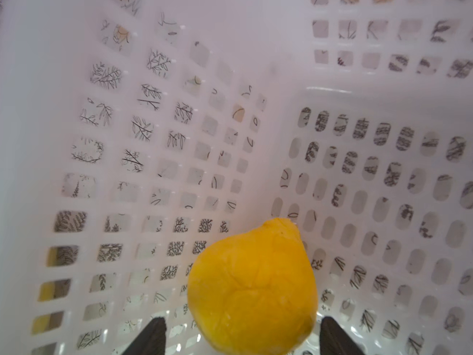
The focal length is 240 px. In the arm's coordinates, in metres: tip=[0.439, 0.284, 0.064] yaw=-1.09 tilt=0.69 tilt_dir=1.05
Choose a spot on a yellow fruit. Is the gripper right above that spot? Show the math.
Yellow fruit: pixel (252, 283)
Spot straight below the gripper: (240, 333)
Gap right in the image ≈ 0.010 m
Gap up in the image ≈ 0.022 m
Image right, in the arm's axes = (cos(yaw), sin(yaw)) = (cos(-1.09), sin(-1.09)) = (0.462, -0.887)
Image up, in the arm's axes = (-sin(yaw), cos(yaw)) = (0.887, 0.462)
Move = gap right · image right + gap up · image up = 0.010 · (0.462, -0.887) + 0.022 · (0.887, 0.462) = (0.024, 0.001) m
Target = tip + move = (0.439, 0.284) + (0.024, 0.001) = (0.463, 0.285) m
Distance to move = √(0.024² + 0.001²) = 0.024 m
Lined up (within 0.02 m)? 0.024 ≥ 0.02, so no
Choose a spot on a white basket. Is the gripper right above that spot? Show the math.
White basket: pixel (430, 158)
Spot straight below the gripper: (240, 333)
Gap right in the image ≈ 0.075 m
Gap up in the image ≈ 0.066 m
Image right, in the arm's axes = (cos(yaw), sin(yaw)) = (cos(-1.09), sin(-1.09)) = (0.462, -0.887)
Image up, in the arm's axes = (-sin(yaw), cos(yaw)) = (0.887, 0.462)
Move = gap right · image right + gap up · image up = 0.075 · (0.462, -0.887) + 0.066 · (0.887, 0.462) = (0.093, -0.036) m
Target = tip + move = (0.439, 0.284) + (0.093, -0.036) = (0.532, 0.248) m
Distance to move = √(0.093² + (-0.036)²) = 0.100 m
Lined up (within 0.02 m)? 0.100 ≥ 0.02, so no
